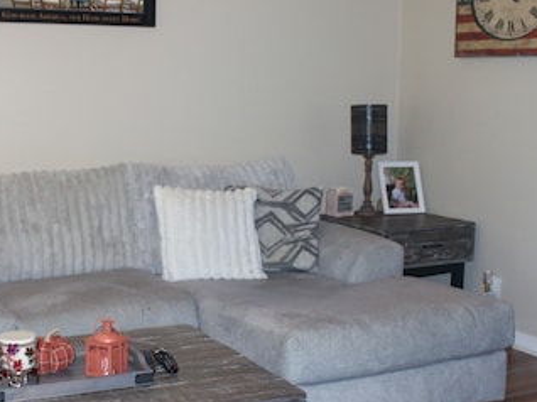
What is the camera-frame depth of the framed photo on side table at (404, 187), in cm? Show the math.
Edges: (401, 160), (401, 214)
Real size parallel to the image plane ≈ 28.6 cm
Size in pixels = 214 - 160 = 54 px
Focal length ≈ 940 px
Depth = focal length · real size / size in pixels = 940 · 28.6 / 54 = 497.9 cm
